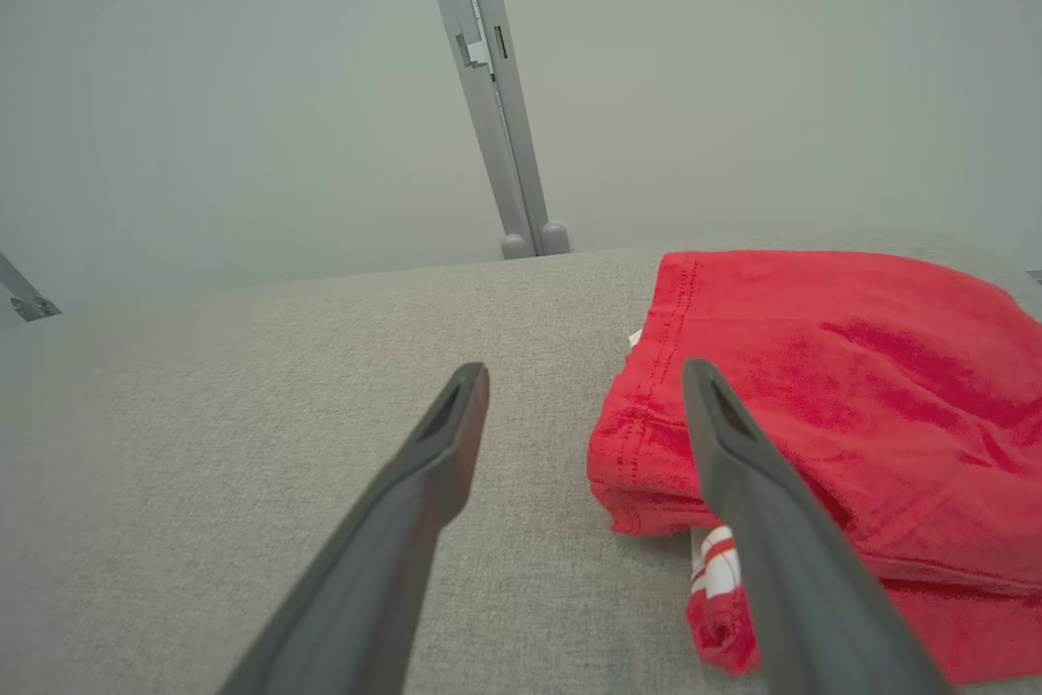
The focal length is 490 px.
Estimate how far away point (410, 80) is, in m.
0.59
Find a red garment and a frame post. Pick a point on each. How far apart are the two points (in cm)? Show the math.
Red garment: at (875, 378), depth: about 17.1 cm
Frame post: at (503, 130), depth: about 62.2 cm
Gap in the image plane: about 33.4 cm
Depth gap = 62.2 - 17.1 = 45.1 cm
Total distance = sqrt(gap in the image plane^2 + depth gap^2) = sqrt(33.4^2 + 45.1^2) = 56.1 cm
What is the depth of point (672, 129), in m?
0.61
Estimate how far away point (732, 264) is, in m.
0.23
